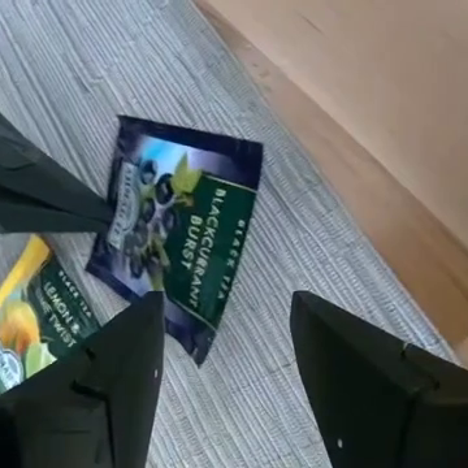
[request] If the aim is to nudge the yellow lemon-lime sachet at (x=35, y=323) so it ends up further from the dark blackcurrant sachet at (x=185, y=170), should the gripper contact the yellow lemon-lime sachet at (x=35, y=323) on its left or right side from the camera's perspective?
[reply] Right.
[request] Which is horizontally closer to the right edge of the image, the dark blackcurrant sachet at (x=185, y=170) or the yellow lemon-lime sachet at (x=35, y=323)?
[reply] The dark blackcurrant sachet.
